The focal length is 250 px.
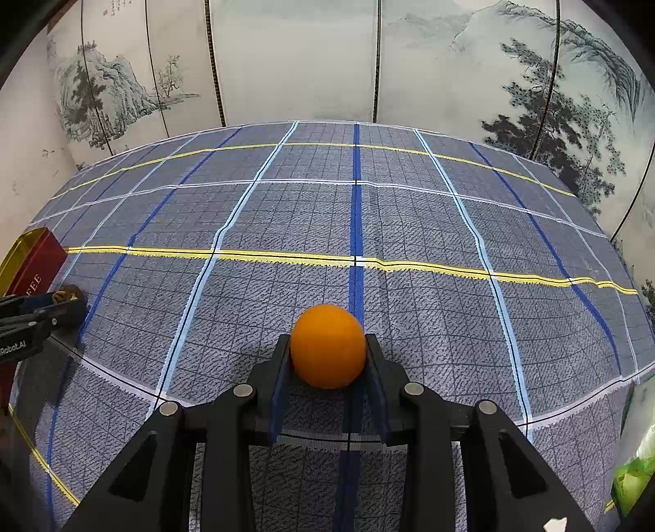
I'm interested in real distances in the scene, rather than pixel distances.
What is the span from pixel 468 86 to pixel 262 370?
2.525ft

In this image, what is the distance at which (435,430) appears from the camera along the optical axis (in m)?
0.055

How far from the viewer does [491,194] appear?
0.760 ft

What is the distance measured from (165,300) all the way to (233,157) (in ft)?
0.741

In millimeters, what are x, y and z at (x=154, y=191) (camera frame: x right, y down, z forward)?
(-215, -109, 252)

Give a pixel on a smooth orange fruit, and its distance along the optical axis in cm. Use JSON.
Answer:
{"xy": [328, 347], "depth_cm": 9.5}

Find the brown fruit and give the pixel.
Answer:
(68, 294)

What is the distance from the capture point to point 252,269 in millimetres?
163

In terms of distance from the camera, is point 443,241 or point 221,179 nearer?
point 443,241

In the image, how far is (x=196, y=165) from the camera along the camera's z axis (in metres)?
0.286

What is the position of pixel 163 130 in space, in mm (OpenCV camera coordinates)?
(-770, -705, 868)

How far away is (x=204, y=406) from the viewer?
71 millimetres

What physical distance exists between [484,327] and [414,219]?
0.104m

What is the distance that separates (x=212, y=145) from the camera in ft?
1.109

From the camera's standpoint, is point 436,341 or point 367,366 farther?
point 436,341

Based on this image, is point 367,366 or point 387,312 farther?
point 387,312

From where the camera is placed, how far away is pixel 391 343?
12.7 centimetres

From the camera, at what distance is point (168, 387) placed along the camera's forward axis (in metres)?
0.110

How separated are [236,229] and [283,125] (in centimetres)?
29.2
